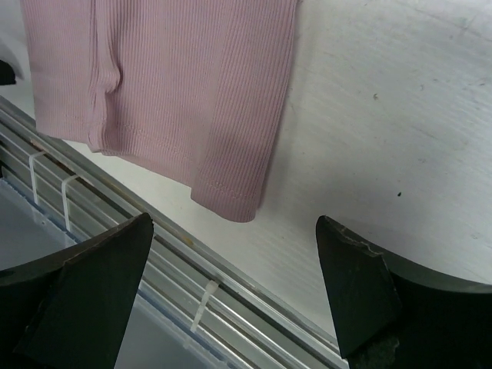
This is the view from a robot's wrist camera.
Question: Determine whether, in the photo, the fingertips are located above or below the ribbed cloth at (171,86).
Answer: In the photo, the fingertips are below the ribbed cloth at (171,86).

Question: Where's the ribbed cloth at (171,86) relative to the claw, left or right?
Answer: Left, judging by the image.

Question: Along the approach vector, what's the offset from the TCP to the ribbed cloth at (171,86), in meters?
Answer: The ribbed cloth at (171,86) is 0.070 m ahead.

